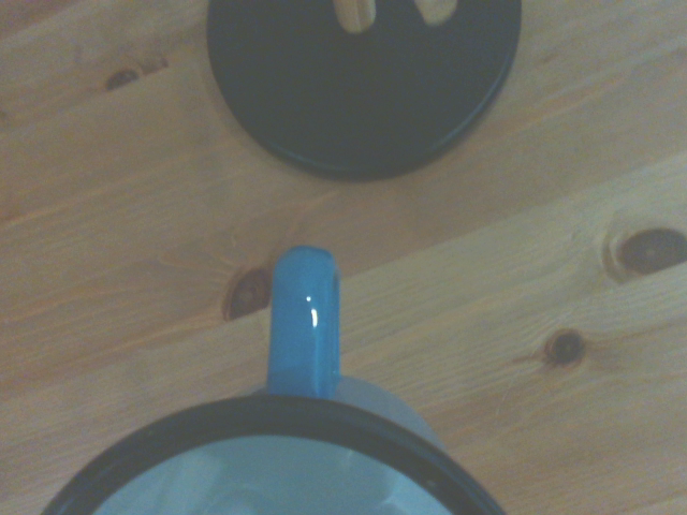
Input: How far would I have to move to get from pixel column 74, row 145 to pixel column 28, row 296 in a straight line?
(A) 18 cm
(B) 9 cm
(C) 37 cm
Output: B
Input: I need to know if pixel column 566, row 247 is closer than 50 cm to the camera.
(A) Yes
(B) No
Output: A
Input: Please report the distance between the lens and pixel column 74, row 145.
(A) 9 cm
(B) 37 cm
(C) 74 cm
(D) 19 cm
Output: B
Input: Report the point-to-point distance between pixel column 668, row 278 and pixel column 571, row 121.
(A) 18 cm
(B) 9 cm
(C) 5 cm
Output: B
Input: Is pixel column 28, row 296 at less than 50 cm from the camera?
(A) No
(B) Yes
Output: B
